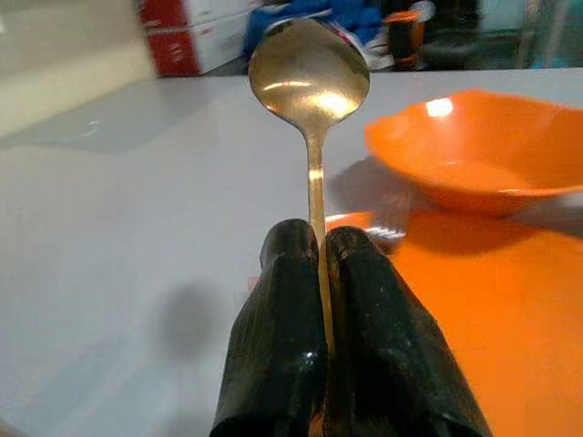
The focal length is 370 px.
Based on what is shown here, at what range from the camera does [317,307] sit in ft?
0.21

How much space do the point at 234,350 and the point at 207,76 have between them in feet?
2.93

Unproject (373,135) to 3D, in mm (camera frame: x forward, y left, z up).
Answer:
(321, -72, 69)

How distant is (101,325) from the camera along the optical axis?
251mm

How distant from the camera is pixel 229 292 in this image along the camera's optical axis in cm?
26.2

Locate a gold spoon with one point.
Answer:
[311, 82]

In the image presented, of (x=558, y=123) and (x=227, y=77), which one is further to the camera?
(x=227, y=77)

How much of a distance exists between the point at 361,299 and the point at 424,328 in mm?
11

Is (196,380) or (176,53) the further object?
(176,53)

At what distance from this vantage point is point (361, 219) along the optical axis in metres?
0.29

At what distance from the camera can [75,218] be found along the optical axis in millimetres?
376

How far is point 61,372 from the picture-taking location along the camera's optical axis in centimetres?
22.4

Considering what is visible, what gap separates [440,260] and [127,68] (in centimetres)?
85.8

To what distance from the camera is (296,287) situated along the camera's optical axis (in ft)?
0.22

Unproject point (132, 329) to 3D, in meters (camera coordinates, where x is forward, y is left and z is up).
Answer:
(0.245, 0.105, -0.076)

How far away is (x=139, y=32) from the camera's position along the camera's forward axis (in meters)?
0.87

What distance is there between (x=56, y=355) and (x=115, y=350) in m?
0.04

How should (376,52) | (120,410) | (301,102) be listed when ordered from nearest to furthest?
1. (301,102)
2. (120,410)
3. (376,52)
